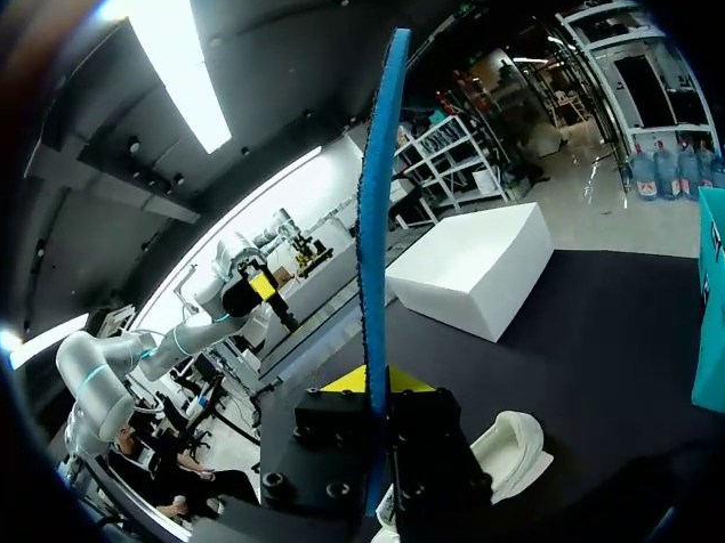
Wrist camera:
(1) How far is the sneaker located at 513,453 from me, looking through this camera? Tell me briefly.
Solution: Close to 0.6 feet.
(2) what is distance between the sneaker located at 513,453 and the insole located at 372,260
Answer in a sentence.
Solution: The distance is about 1.0 feet.
(3) How far into the scene is the insole located at 372,260, counting from the camera? Tell me briefly.
Solution: Roughly 0.2 feet.
(4) The point at 323,241 vs the point at 300,335: how much deeper into the scene is the first? Answer in a sentence.
Solution: My estimate is 10.1 feet.
